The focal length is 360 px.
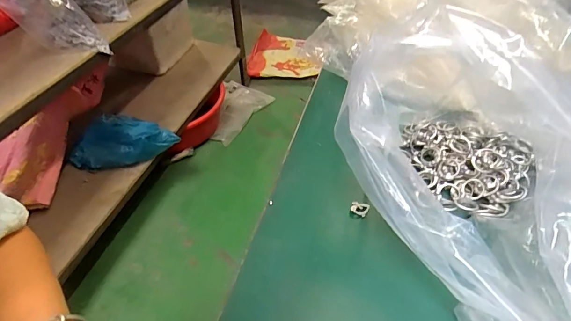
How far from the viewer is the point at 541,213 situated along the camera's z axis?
0.218m

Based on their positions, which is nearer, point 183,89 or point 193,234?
point 193,234

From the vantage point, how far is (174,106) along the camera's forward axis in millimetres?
1285

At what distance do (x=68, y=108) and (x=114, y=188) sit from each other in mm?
374

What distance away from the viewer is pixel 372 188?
0.866 ft

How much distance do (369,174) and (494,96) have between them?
0.308 ft

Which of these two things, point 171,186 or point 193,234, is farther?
point 171,186

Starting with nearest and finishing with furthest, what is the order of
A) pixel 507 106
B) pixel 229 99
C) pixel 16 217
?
pixel 507 106 → pixel 16 217 → pixel 229 99

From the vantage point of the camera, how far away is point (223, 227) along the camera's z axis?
3.702 feet

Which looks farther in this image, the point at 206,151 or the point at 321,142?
the point at 206,151

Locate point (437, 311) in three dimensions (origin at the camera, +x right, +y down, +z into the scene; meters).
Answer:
(0.118, 0.117, 0.279)

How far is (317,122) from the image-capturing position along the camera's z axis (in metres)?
0.421

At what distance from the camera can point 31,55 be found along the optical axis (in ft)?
2.492

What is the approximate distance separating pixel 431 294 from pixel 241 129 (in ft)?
4.049

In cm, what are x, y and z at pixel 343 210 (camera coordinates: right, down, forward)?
(5.6, 4.9, 34.8)

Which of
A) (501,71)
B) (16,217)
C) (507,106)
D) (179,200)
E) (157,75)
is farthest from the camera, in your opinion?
(157,75)

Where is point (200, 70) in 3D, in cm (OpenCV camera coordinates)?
(-32.8, -34.8, 139.1)

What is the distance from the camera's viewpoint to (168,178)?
133.6cm

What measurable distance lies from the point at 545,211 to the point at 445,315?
11.1 cm

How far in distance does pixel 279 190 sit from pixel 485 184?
0.661ft

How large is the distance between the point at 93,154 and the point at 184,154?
363 millimetres

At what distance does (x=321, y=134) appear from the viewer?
0.406 meters

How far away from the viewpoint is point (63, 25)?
0.832m
